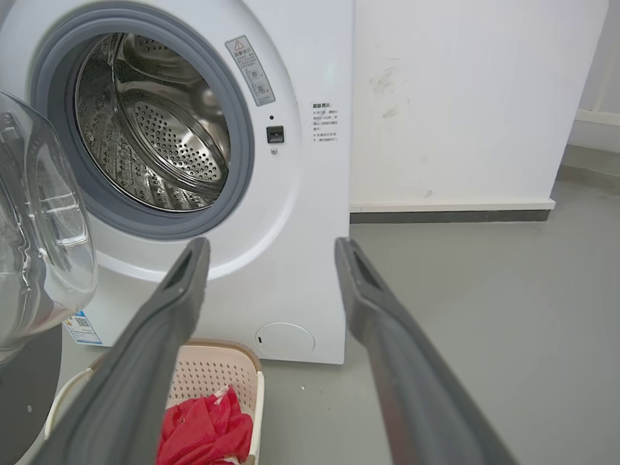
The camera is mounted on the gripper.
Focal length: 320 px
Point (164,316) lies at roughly 7.7 cm from the camera.
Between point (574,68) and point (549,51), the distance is 8.6 cm.
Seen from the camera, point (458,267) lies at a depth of 94.4 cm.
